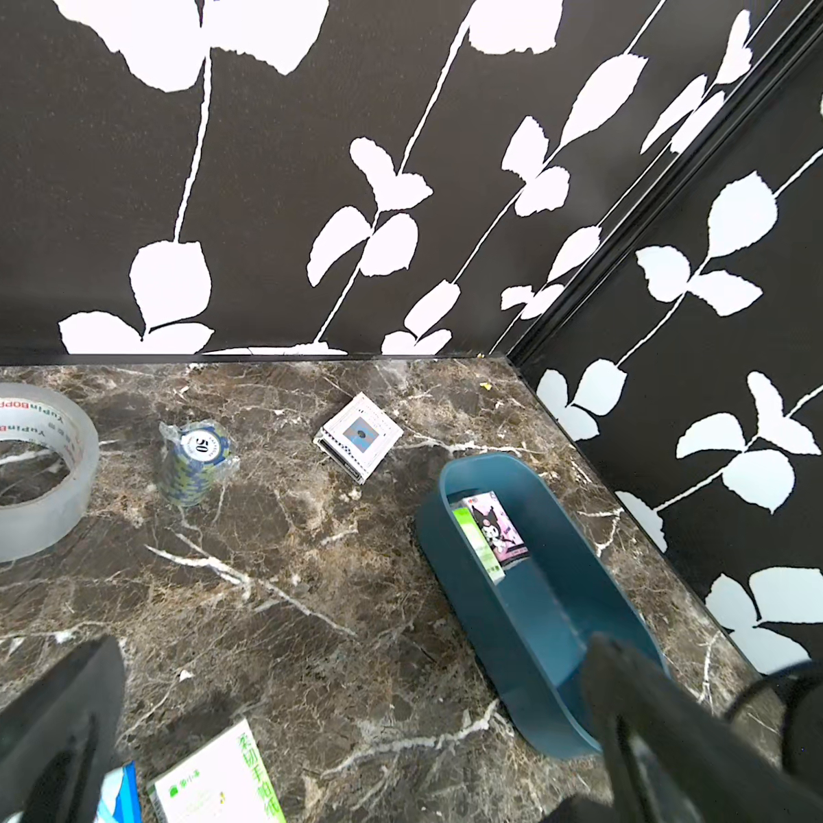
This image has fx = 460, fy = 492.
[request] On which side, left or right, of the fingers is the tape roll at (1, 470)?
[reply] left
[request] What forward advance puts the fingertips level with the tape roll at (1, 470), in mm?
[reply] roughly 198 mm
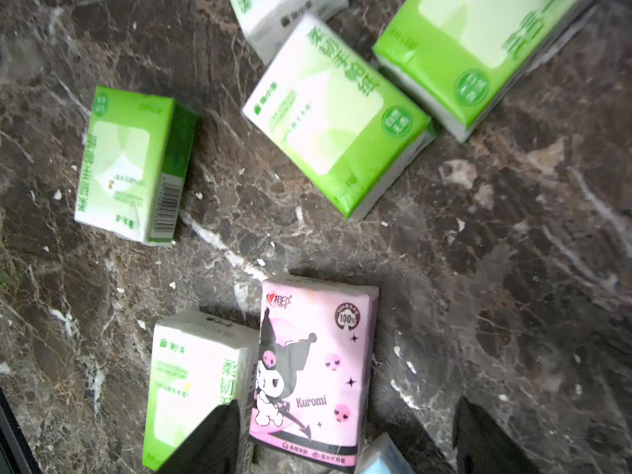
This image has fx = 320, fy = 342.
[request] On which side, left or right, of the fingers is the pink pack at (311, 372)?
[reply] left
[request] What forward advance puts the fingertips level with the pink pack at (311, 372), in mm?
[reply] roughly 38 mm
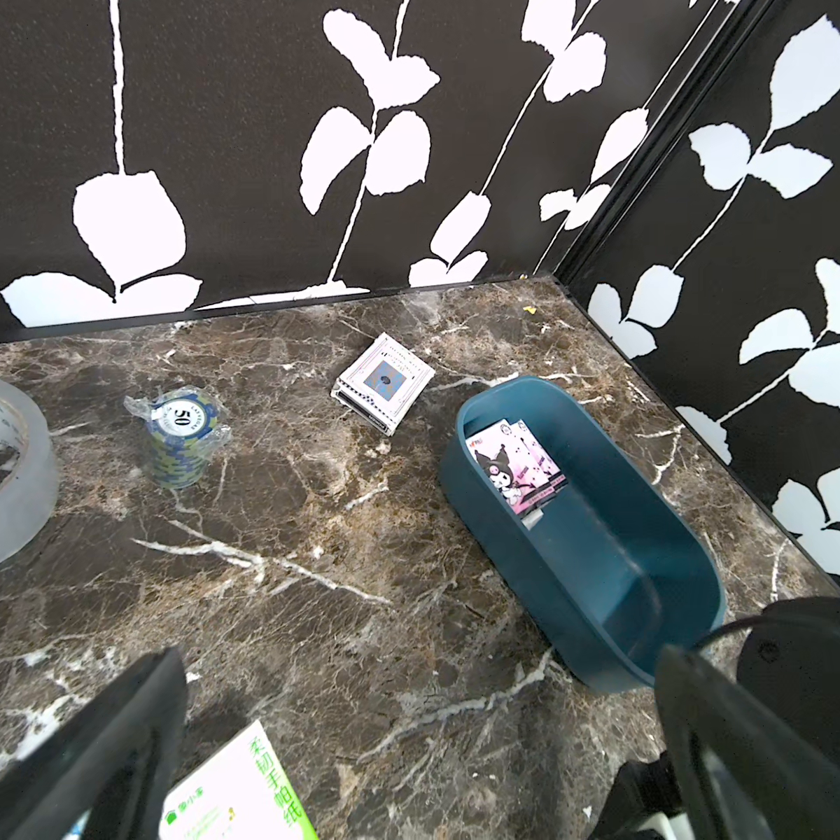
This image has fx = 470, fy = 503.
[request] On which side, left or right, of the fingers is the storage box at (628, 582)?
[reply] right
[request] What forward advance puts the fingertips level with the storage box, in mm?
[reply] roughly 260 mm
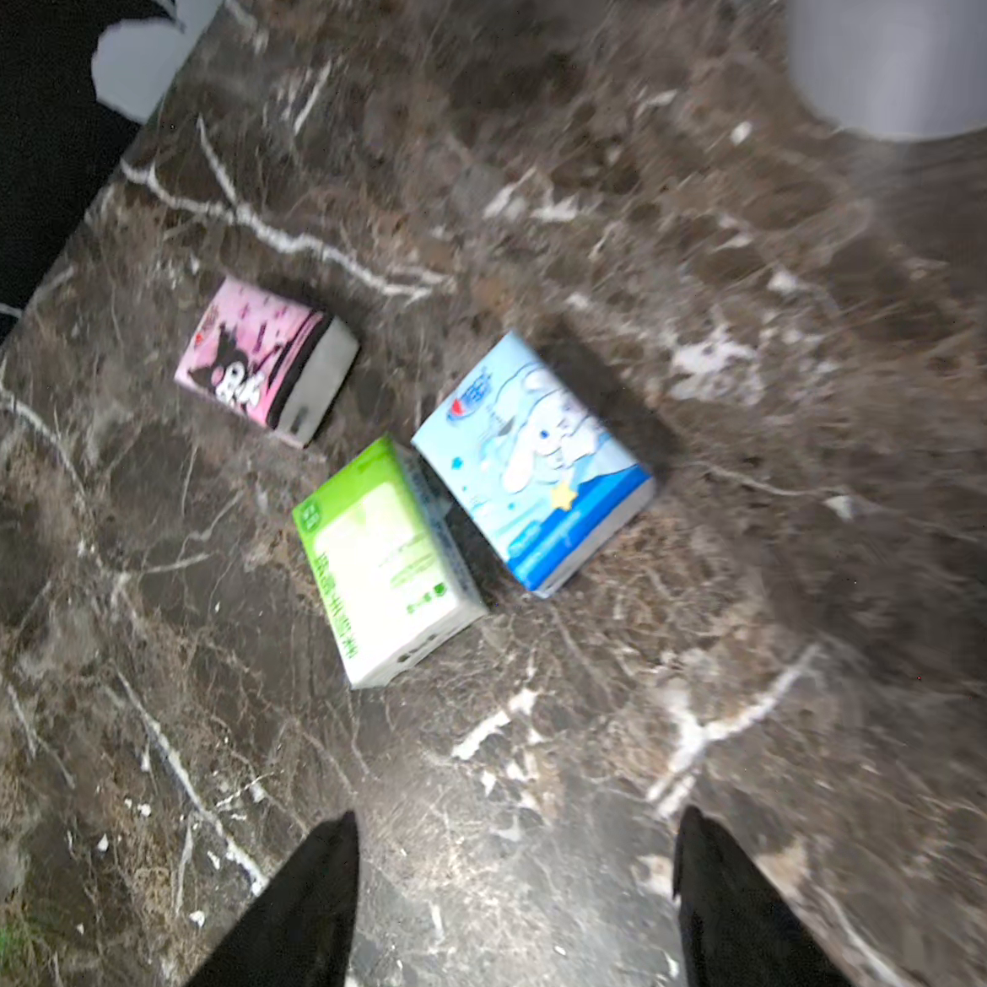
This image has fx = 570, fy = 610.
[request] What forward advance puts the fingertips level with the blue pack at (532, 463), in mm?
[reply] roughly 115 mm
